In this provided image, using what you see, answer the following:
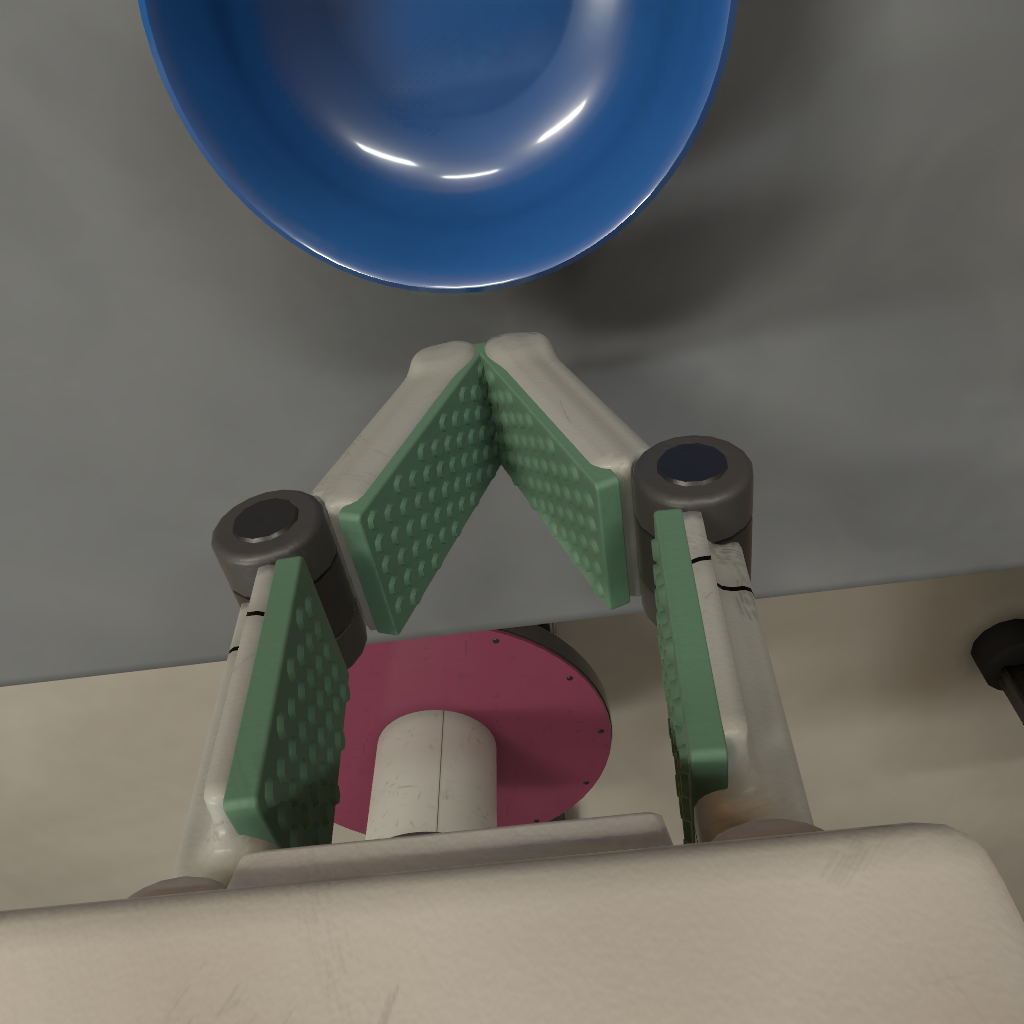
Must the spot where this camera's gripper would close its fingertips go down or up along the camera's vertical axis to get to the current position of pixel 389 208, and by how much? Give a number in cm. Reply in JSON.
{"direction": "up", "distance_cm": 3.5}

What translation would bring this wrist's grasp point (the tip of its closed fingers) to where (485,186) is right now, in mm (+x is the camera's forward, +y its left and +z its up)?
(-6, 1, 40)

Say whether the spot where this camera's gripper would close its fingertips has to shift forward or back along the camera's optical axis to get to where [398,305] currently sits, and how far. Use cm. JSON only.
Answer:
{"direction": "forward", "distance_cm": 2.1}

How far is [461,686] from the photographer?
3.615ft

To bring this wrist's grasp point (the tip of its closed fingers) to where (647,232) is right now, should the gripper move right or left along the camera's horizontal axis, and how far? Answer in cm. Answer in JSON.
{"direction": "right", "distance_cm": 3.0}

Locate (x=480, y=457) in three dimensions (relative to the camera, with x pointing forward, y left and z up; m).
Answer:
(0.155, 0.006, 0.010)

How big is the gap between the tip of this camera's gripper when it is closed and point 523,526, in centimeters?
6.1

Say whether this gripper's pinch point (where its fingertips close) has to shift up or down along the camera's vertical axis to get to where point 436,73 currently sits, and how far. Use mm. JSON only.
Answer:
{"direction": "up", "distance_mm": 56}

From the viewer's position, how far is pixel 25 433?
19.5 centimetres

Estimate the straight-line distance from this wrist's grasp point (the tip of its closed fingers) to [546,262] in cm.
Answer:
3.1

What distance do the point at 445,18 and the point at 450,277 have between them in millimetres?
42

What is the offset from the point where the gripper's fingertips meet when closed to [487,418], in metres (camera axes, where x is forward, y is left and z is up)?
(0.000, 0.001, 0.000)

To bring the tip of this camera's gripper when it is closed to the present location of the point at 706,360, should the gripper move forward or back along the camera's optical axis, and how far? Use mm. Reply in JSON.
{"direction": "forward", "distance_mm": 30}

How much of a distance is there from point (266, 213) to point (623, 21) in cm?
6.4

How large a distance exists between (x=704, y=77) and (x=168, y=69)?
0.244 feet

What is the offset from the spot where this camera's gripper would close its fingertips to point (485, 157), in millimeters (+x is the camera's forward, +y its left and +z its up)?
(-6, 1, 45)

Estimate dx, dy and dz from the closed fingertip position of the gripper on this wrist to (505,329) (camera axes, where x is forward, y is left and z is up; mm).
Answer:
(24, -2, 21)

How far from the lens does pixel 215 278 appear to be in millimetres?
174

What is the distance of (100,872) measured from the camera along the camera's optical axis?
1.828 meters

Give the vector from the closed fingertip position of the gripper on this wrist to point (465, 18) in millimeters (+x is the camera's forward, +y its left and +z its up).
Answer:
(-17, 4, 63)
